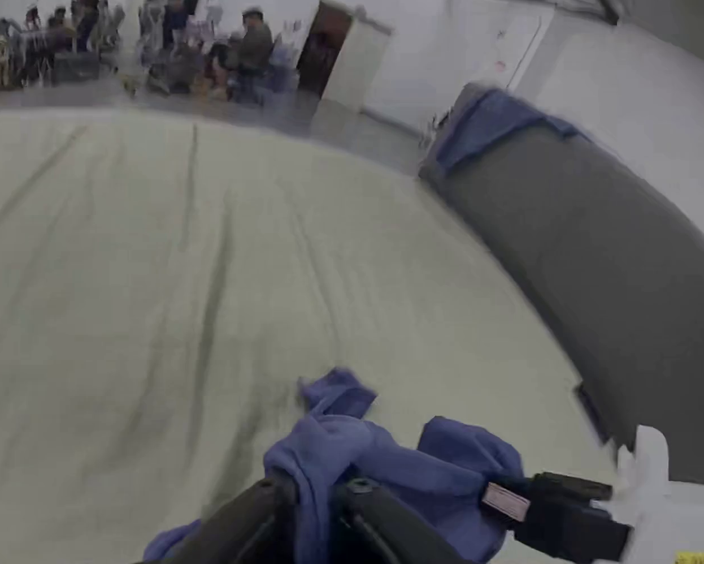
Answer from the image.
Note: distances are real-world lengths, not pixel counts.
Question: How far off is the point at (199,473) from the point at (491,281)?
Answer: Roughly 32.2 in

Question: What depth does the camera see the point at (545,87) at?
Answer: Roughly 229.0 in

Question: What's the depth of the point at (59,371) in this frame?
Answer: Roughly 9.0 in

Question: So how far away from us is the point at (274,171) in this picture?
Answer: Roughly 31.2 in

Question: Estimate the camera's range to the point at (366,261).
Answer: Roughly 24.7 in

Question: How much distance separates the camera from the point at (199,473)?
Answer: Roughly 9.2 in

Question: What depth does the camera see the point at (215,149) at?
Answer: Roughly 30.7 in

